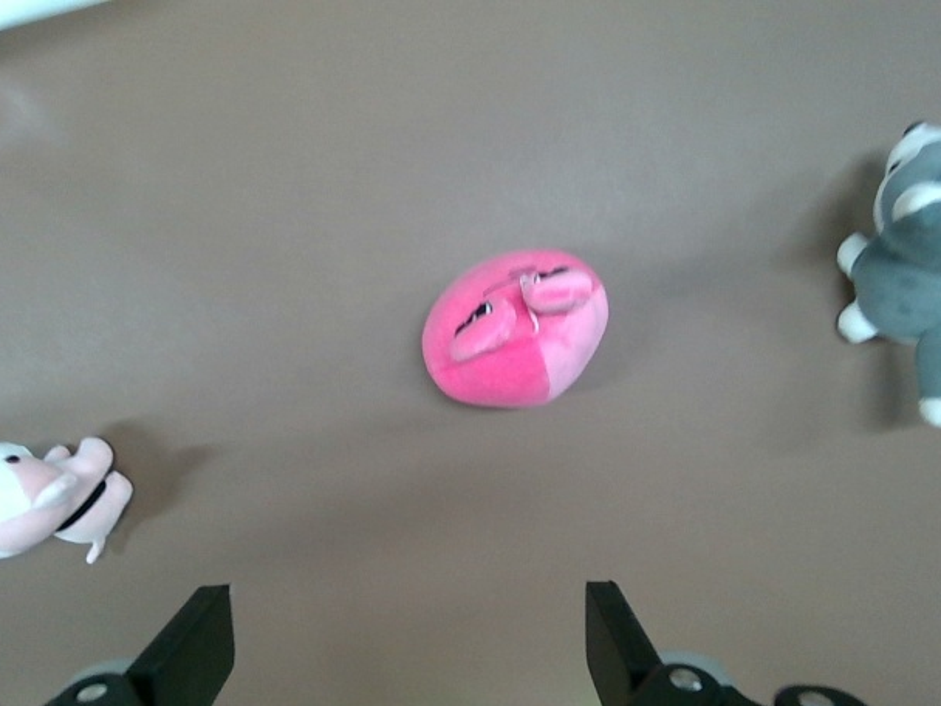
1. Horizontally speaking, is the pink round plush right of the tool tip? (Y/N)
Y
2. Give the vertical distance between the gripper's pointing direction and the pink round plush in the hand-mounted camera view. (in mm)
57 mm up
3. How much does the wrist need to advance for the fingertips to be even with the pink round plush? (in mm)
~365 mm
